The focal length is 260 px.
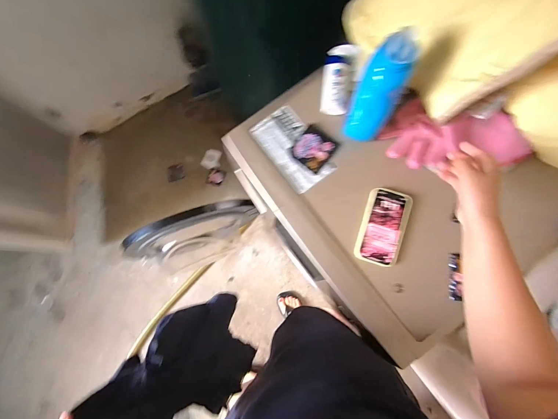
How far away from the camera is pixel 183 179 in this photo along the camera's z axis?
1.335 m

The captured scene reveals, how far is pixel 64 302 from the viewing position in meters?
1.220

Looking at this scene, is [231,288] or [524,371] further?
[231,288]

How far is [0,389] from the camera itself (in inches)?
43.24

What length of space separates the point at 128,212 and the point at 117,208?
2.16 inches

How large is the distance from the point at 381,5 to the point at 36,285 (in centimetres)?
167.9

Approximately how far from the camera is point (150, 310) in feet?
4.103

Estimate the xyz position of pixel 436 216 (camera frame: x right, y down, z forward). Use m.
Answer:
(0.308, 0.014, 0.516)

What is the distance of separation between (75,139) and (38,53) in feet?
1.125

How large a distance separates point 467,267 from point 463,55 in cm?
30.7

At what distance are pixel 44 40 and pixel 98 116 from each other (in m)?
0.322

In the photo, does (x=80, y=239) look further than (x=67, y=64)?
Yes

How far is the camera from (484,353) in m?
0.326

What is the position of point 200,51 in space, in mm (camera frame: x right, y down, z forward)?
(-309, -621, 1037)

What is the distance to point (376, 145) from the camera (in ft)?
1.792

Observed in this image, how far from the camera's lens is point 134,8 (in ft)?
3.919

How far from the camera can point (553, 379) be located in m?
0.268

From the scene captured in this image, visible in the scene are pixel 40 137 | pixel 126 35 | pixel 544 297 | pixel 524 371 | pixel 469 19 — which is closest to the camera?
pixel 524 371

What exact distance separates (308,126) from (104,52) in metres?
1.190

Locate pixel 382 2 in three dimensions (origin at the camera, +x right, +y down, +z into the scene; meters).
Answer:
(0.200, -0.398, 0.508)

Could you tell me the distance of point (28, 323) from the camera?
3.891 ft

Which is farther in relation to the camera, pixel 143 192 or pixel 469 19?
pixel 143 192

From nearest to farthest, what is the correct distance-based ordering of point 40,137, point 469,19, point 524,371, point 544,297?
point 524,371
point 469,19
point 544,297
point 40,137
